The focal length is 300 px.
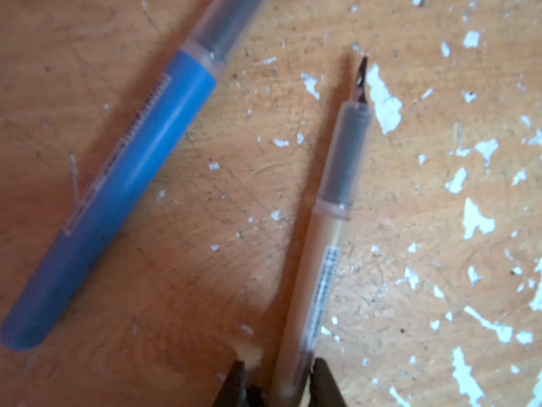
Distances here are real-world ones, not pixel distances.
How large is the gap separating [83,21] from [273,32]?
0.048 m

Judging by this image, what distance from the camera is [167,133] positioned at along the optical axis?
72 millimetres

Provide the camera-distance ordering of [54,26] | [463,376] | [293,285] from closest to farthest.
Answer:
[54,26] → [293,285] → [463,376]

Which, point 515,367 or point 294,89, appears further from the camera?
point 515,367

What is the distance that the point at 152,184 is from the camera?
0.083m

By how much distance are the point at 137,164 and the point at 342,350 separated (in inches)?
3.44

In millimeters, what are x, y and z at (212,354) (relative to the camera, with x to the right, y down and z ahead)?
(-19, 45, 94)

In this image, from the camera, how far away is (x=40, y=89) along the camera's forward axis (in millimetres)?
74

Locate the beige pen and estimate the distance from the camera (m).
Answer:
[321,245], 0.090 m

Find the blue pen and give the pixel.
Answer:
(128, 171)

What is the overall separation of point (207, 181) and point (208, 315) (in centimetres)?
3.8

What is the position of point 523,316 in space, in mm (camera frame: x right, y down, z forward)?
(105, 44, 121)

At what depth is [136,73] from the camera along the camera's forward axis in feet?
0.256

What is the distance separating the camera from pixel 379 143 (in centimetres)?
9.6

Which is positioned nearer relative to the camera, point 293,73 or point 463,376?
point 293,73

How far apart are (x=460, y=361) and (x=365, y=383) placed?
4.2 centimetres

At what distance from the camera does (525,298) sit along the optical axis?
120mm

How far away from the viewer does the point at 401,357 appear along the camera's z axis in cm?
11.0

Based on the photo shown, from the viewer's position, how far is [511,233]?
0.114 m
